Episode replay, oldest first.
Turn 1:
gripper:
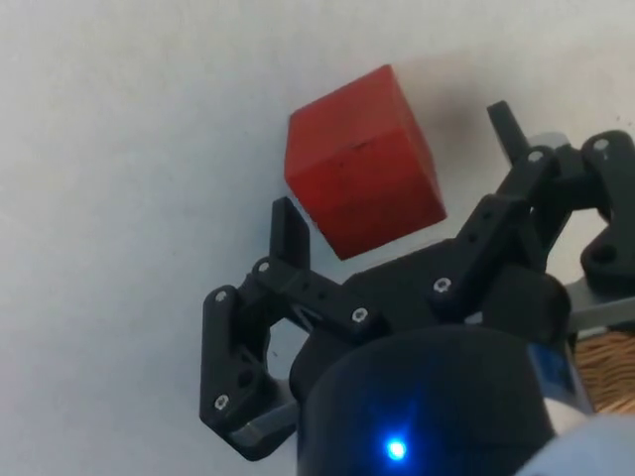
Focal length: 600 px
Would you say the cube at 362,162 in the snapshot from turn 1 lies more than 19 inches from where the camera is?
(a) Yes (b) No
b
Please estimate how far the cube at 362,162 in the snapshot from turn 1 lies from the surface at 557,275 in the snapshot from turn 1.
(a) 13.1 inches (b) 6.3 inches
b
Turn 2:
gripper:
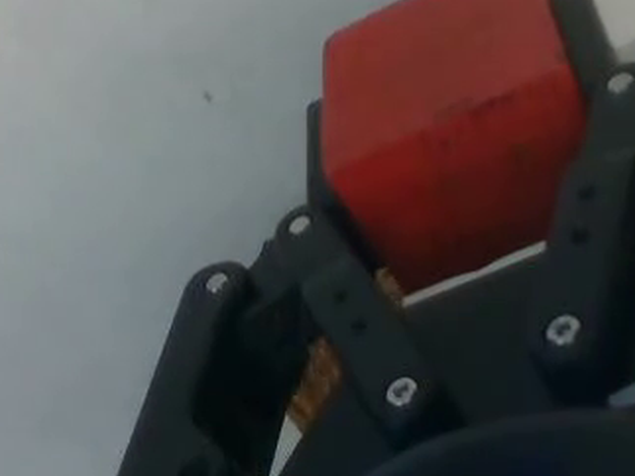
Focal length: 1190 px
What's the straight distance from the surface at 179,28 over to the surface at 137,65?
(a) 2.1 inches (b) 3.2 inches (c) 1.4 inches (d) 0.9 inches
d
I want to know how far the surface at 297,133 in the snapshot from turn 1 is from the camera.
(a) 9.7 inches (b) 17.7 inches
a
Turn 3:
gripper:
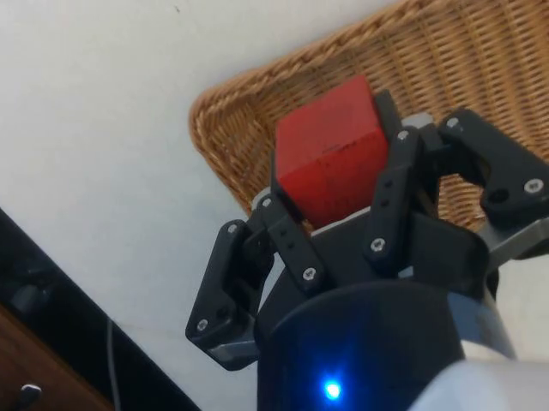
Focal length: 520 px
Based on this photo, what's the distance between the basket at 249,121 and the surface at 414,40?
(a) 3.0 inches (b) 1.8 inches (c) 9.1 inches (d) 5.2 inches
d
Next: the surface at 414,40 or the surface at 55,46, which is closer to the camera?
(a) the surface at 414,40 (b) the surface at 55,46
a
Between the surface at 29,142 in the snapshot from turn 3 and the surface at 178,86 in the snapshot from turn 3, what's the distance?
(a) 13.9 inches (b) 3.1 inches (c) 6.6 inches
c
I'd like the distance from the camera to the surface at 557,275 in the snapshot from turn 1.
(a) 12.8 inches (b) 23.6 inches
a
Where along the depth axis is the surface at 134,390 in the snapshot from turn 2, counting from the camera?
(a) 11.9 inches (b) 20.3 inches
b
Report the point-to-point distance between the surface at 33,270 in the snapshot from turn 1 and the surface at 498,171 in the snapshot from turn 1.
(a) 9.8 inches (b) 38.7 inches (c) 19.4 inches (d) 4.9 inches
a
